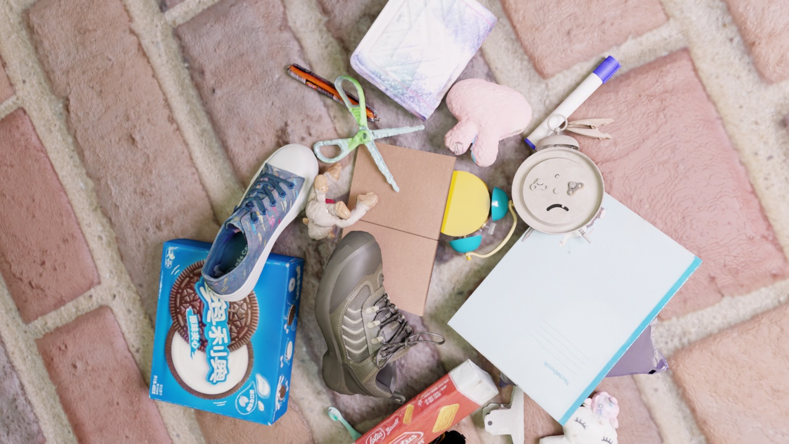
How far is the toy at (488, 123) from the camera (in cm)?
71.0
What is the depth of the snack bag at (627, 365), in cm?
70.8
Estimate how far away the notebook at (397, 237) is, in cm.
75.5
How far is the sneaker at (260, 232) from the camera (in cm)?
74.5
